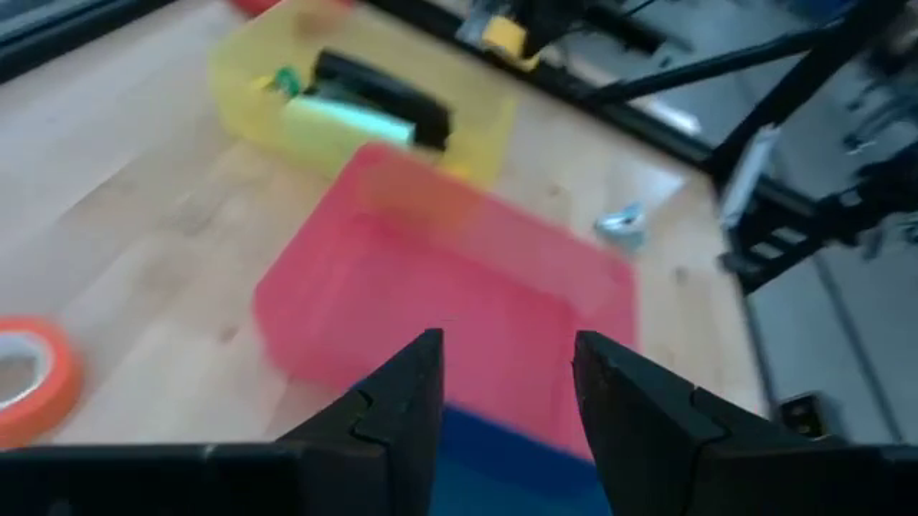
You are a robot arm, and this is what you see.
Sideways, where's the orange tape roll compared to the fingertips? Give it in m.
0.219 metres left
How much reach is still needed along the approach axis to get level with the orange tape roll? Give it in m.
0.090 metres
